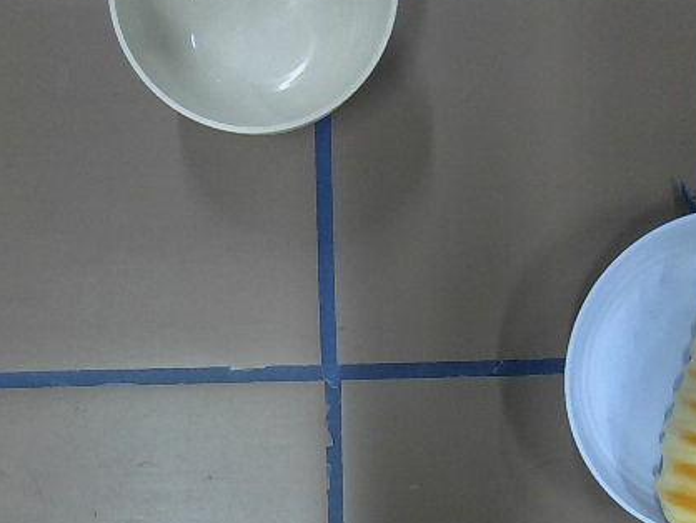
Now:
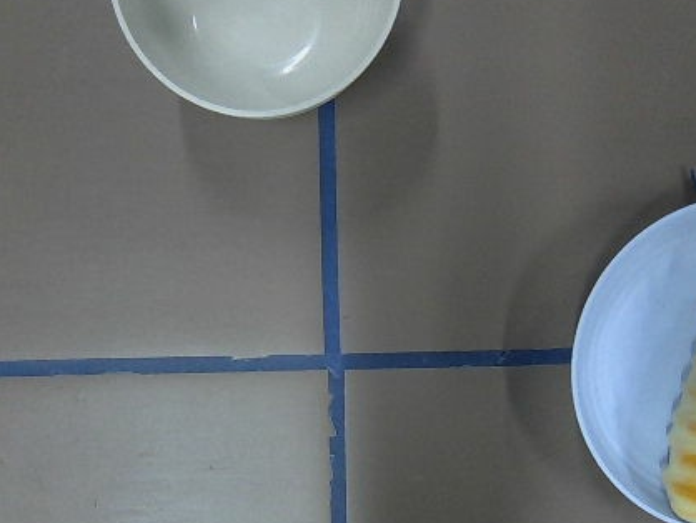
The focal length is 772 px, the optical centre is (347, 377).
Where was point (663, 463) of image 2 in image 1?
[656, 472]
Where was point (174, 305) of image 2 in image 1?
[172, 317]
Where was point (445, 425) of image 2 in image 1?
[441, 435]
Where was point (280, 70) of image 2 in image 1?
[277, 86]
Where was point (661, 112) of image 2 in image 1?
[652, 126]
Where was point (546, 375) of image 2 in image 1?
[541, 385]
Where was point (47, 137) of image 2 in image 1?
[48, 152]
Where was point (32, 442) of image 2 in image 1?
[32, 452]
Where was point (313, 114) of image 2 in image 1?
[310, 129]
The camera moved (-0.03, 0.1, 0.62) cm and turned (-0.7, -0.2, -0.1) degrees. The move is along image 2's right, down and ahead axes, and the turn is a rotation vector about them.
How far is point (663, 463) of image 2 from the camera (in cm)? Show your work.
In image 1: (656, 472)
Lens distortion: small
Corrected for the turn = (656, 472) rotated by (0.7, 0.2, 0.1) degrees = (659, 463)
Shift in x = 659 - 663 = -4 px, too small to triangulate
Depth by eye ~ 48.0 cm
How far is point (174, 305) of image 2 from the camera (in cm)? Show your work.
In image 1: (172, 317)
Lens distortion: small
Corrected for the turn = (172, 317) rotated by (0.7, 0.2, 0.1) degrees = (175, 307)
Shift in y = 307 - 305 = 2 px, too small to triangulate
Depth by eye ~ 47.3 cm
